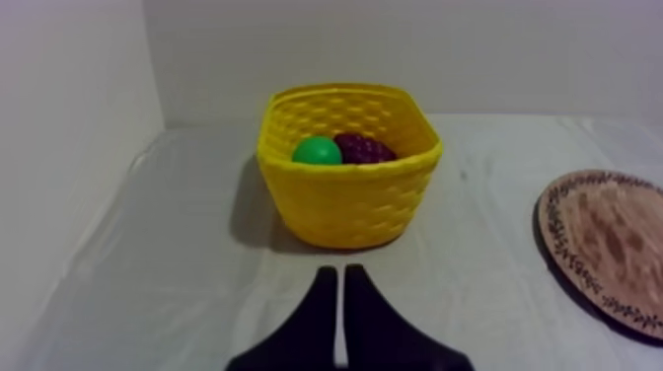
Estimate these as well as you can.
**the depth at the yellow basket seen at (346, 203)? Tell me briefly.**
Approximately 35.7 cm.

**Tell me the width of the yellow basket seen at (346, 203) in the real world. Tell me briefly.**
About 16.5 cm.

